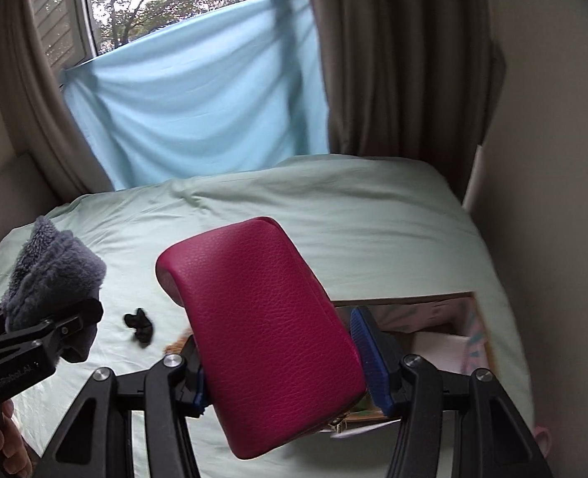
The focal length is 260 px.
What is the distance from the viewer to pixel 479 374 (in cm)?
6.1

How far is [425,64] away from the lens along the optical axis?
1.857 feet

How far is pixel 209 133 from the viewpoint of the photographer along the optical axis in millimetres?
979

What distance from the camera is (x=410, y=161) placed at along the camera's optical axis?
694mm

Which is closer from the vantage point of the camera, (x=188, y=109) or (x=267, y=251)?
(x=267, y=251)

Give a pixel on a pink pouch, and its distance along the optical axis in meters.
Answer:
(265, 327), 0.088 meters

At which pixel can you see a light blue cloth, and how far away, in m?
(199, 115), 0.920 m

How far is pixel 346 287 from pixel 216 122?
84.8cm

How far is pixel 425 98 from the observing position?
0.655 m

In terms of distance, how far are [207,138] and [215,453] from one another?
3.546 feet

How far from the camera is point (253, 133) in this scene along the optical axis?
3.217 ft

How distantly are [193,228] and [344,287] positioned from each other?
1.459 ft

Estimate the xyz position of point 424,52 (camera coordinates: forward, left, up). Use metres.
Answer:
(0.534, -0.392, 0.564)

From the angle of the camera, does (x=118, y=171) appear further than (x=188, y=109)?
Yes

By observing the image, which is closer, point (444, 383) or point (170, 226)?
point (444, 383)

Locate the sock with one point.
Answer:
(53, 266)

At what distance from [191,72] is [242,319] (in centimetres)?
105.2

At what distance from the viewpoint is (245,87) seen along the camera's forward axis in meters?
0.837

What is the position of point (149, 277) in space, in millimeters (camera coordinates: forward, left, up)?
(571, 370, -95)

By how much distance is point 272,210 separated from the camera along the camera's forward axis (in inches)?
26.50
